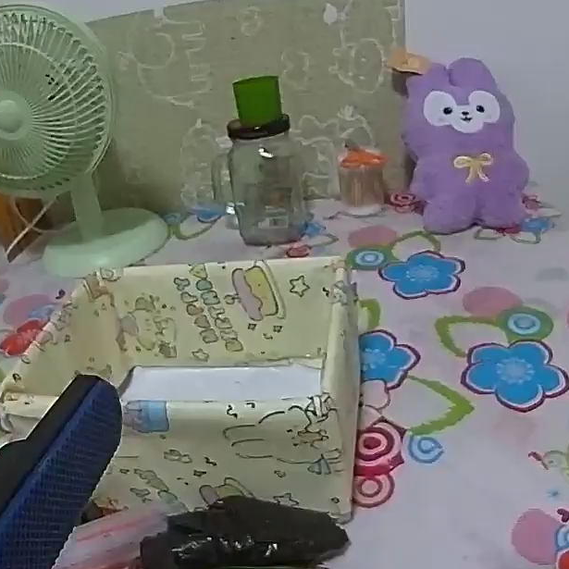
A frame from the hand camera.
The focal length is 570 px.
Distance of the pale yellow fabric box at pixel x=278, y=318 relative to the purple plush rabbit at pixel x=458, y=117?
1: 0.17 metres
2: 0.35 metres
2
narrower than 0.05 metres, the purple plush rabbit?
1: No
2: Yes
1
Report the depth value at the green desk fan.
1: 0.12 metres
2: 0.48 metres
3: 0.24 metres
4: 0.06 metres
2
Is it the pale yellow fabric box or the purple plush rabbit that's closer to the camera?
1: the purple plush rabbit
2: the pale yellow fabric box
2
